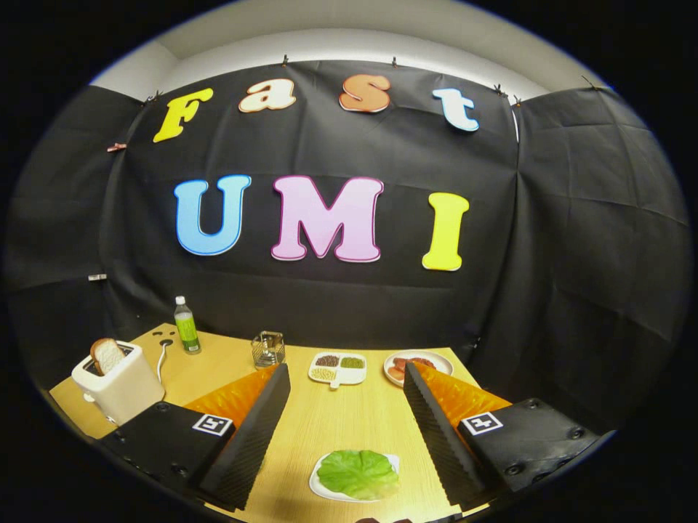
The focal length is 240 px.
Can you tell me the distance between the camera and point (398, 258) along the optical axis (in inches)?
31.06

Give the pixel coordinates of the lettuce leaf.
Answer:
(358,473)

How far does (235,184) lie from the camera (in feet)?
2.407

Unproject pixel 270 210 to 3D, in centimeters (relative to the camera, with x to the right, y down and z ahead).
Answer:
(-26.3, -19.8, 75.0)

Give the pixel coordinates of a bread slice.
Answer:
(107, 355)

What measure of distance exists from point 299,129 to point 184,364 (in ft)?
3.194

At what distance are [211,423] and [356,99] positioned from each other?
103.9 cm

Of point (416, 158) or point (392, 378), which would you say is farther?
point (416, 158)

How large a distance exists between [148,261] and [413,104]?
1.323 metres

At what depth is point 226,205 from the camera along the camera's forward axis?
74.1 centimetres

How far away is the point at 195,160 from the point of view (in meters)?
0.717

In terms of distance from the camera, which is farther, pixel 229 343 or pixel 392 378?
pixel 229 343

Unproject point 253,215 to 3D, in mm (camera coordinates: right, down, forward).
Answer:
(-323, -182, 750)

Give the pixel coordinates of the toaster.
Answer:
(118, 383)

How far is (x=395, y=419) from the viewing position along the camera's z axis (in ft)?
1.287

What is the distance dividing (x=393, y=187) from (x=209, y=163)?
2.274ft

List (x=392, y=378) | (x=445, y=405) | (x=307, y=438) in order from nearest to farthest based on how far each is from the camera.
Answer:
(x=445, y=405), (x=307, y=438), (x=392, y=378)

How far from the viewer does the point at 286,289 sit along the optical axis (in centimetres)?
78.5

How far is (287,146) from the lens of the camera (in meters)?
0.728

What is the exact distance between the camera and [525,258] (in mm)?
745
